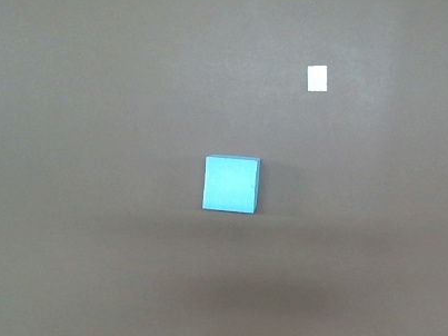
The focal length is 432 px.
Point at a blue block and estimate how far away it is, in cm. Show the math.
Position in the image: (232, 183)
Edges: (203, 181), (259, 186)
Apparent span = √((259 - 203)² + (186 - 181)²) = 56 px
Physical span ≈ 6.5 cm
Distance = focal length · physical span / apparent span = 432 · 6.5 / 56 = 50.1 cm
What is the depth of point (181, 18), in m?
0.521
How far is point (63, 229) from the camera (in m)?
0.573
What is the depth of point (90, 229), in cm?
57.3
